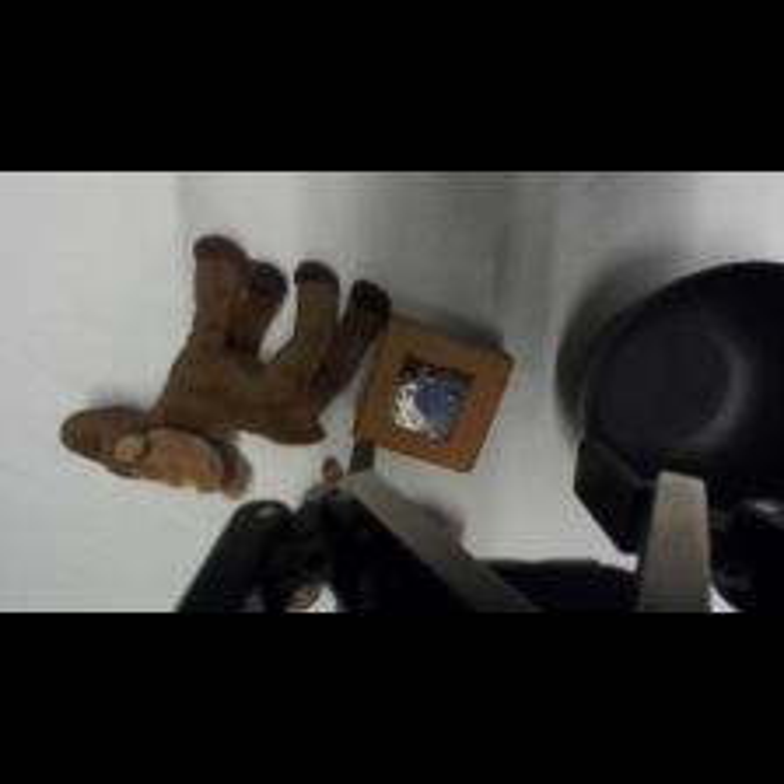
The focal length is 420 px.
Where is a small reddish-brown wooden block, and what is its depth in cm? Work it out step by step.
Pixel: (404, 337)
Opposite edges: (371, 375), (491, 415)
Span in the image = sqrt((491 - 371)**2 + (415 - 375)**2) = 126 px
Physical span ~ 8.8 cm
Depth = focal length * physical span / span in the image = 420 * 8.8 / 126 = 29.3 cm
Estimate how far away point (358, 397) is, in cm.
33.2
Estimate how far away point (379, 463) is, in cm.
34.6
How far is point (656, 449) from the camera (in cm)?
33.8
